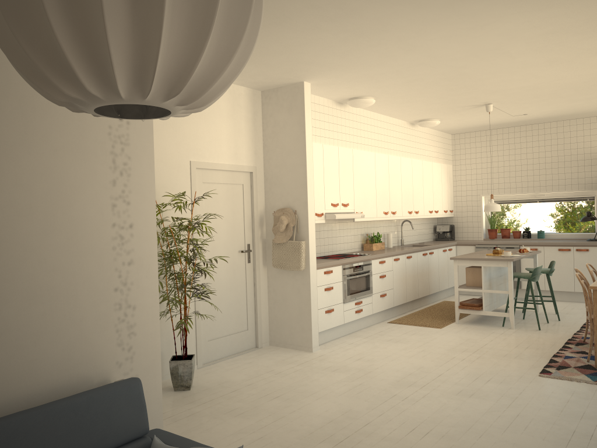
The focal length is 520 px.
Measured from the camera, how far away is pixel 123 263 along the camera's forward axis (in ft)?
7.98

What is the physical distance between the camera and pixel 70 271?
223 centimetres

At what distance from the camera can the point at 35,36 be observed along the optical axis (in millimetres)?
877

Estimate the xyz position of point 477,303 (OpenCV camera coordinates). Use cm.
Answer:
(230, 108, 667)

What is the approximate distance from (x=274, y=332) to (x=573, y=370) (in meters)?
2.99

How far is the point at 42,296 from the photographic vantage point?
2.13 m

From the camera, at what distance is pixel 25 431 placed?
1842 millimetres

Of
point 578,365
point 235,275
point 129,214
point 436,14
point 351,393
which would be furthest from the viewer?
point 235,275

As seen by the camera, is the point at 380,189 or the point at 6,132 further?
the point at 380,189

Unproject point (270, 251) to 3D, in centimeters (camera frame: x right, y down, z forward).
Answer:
(-32, 35, 586)

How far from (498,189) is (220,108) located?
5781 mm

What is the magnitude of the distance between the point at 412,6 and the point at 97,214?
2599 millimetres

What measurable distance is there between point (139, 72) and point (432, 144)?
8481mm

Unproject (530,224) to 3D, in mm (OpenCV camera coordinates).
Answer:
(4041, 71, 8993)

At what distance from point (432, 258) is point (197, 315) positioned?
14.6 ft

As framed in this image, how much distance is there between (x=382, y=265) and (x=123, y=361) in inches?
192

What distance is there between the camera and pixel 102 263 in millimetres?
2351

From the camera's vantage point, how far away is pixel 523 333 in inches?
239

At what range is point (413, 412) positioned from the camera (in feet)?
12.4

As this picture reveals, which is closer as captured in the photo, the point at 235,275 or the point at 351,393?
the point at 351,393

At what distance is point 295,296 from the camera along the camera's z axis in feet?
18.6

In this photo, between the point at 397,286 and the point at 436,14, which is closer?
the point at 436,14

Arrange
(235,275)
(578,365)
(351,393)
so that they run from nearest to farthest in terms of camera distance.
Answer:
(351,393), (578,365), (235,275)
